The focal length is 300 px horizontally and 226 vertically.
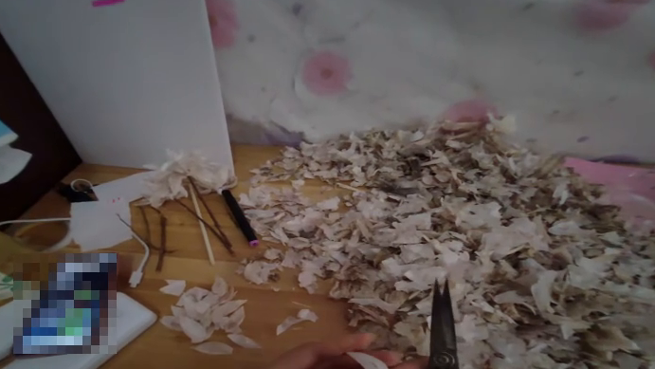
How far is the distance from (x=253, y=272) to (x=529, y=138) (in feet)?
1.843

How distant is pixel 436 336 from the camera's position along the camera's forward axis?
181 millimetres

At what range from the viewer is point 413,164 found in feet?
1.737

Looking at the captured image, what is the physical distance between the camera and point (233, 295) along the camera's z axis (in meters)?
0.320

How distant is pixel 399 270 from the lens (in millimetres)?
338

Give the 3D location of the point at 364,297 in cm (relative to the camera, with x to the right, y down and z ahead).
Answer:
(4.3, 16.8, 31.3)

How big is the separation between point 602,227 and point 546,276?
215 millimetres

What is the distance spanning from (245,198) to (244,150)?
183 mm

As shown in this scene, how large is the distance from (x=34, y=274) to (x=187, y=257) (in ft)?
0.557

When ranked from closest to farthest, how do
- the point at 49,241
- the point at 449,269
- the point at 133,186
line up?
the point at 449,269
the point at 49,241
the point at 133,186

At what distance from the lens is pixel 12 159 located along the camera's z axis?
0.344m

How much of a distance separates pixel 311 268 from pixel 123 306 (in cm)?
23.1

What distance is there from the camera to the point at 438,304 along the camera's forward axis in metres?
0.195

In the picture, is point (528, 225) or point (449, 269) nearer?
point (449, 269)

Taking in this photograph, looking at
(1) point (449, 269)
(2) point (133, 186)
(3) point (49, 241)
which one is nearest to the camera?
(1) point (449, 269)

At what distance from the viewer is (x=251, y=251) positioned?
38.6cm

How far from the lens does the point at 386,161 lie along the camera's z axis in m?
0.550

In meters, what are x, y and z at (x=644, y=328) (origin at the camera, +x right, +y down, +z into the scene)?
(0.321, 0.194, 0.297)

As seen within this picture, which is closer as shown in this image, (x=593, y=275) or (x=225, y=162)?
(x=593, y=275)

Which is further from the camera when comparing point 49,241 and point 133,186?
point 133,186

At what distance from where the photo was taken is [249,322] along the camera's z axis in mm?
297

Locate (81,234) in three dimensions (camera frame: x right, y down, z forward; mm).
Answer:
(-357, 92, 392)

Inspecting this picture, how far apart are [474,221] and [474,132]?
9.31 inches
